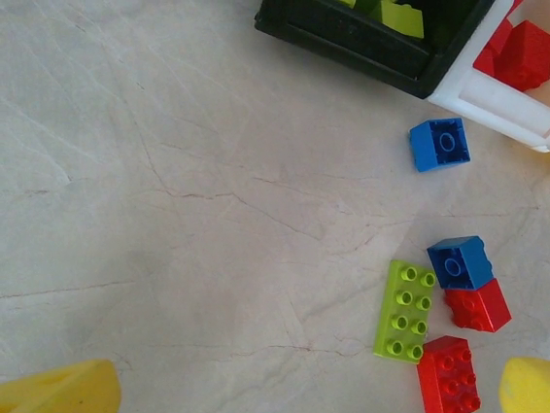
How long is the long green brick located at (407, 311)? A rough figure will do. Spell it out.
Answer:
six centimetres
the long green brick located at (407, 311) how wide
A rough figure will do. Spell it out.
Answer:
three centimetres
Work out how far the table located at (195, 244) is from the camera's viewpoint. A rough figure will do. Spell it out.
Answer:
twenty-one centimetres
